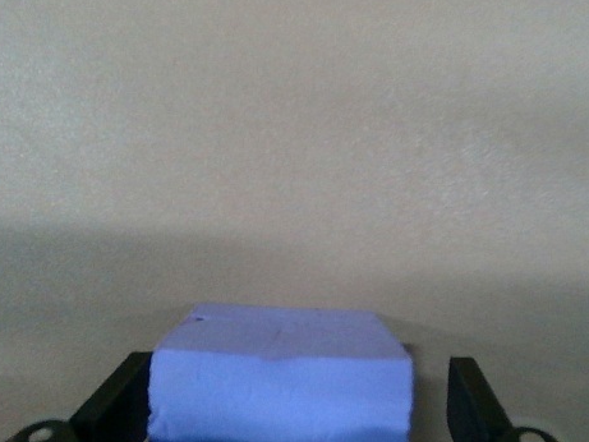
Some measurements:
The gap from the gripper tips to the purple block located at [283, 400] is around 2.2 inches.
